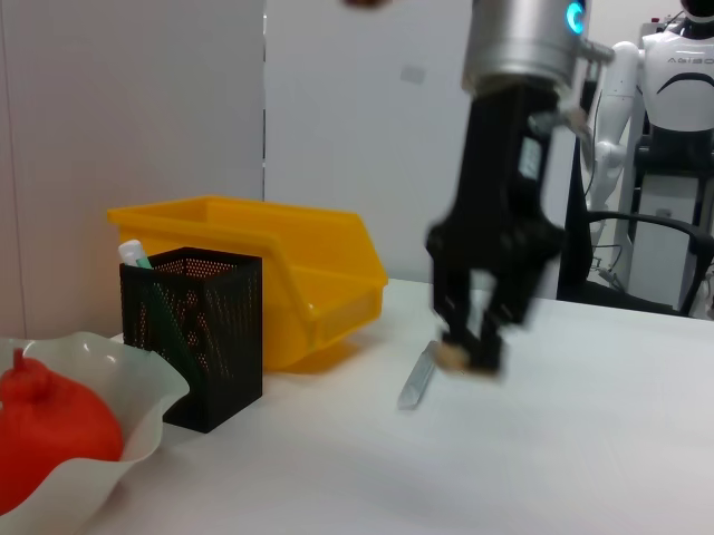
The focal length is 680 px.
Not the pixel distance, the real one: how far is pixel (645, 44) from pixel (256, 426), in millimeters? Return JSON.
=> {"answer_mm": 2032}
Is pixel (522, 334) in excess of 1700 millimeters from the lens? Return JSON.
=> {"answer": false}
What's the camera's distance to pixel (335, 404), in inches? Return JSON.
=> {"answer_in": 20.1}
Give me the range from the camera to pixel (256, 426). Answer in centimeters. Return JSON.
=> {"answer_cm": 47.2}
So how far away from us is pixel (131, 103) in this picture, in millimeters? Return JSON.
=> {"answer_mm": 667}
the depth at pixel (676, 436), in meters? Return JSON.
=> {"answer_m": 0.480}
